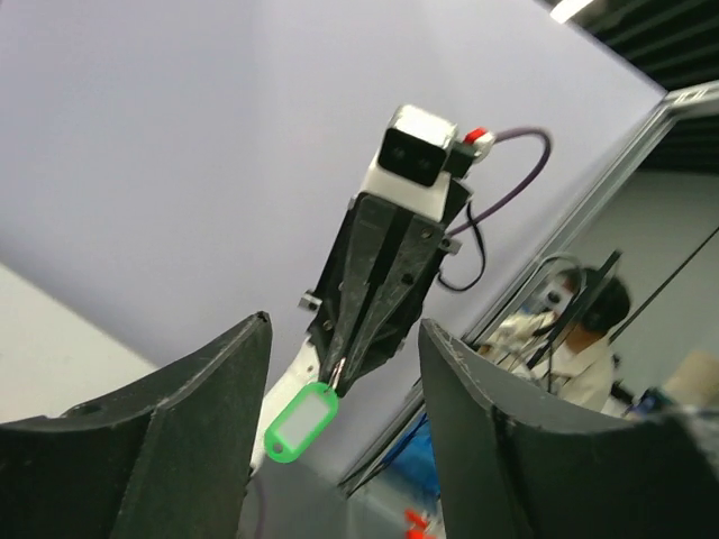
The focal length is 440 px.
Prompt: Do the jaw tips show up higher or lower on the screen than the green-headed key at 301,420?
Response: higher

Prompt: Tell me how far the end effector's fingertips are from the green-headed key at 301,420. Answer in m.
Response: 0.097 meters

